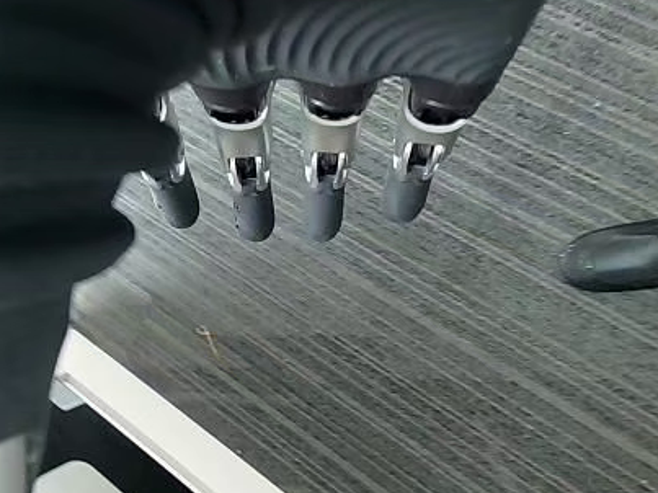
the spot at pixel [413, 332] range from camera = 65 cm
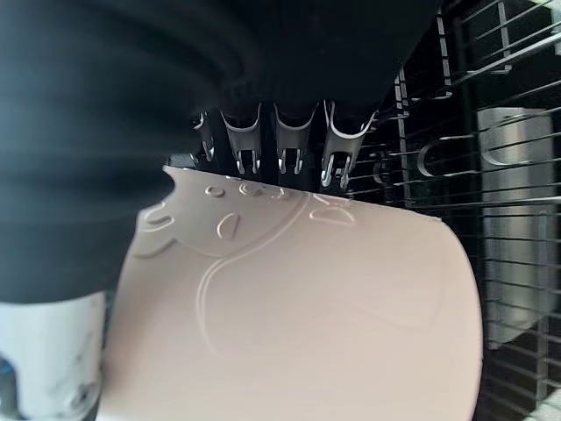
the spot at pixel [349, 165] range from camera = 12 cm
